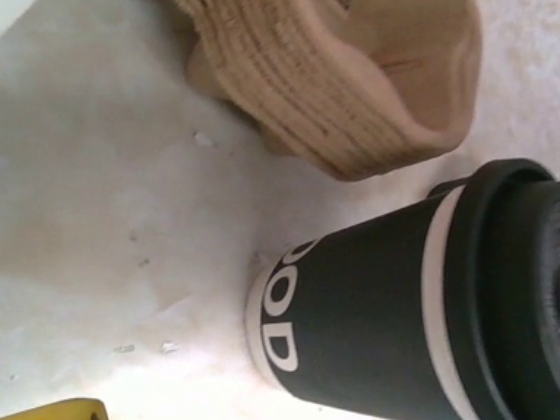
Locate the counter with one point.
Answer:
[101, 233]

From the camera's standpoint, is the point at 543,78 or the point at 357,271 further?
the point at 543,78

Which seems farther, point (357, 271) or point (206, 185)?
point (206, 185)

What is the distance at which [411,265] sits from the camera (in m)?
0.158

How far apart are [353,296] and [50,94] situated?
0.118 m

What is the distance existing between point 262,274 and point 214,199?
3.5 centimetres

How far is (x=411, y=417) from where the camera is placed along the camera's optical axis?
0.168 metres

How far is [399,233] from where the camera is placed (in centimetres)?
17.0

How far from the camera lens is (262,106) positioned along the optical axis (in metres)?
0.191

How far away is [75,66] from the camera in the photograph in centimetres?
20.3

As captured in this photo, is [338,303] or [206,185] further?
[206,185]

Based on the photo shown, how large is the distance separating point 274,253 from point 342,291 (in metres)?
0.070

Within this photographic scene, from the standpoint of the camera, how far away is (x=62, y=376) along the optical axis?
18.1cm

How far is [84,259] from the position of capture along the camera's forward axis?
19.3 centimetres

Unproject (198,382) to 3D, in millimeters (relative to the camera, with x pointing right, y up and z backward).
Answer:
(-29, -62, -210)

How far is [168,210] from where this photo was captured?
0.216 meters

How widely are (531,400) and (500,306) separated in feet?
0.083

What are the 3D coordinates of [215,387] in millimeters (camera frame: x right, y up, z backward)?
(-23, -65, -215)
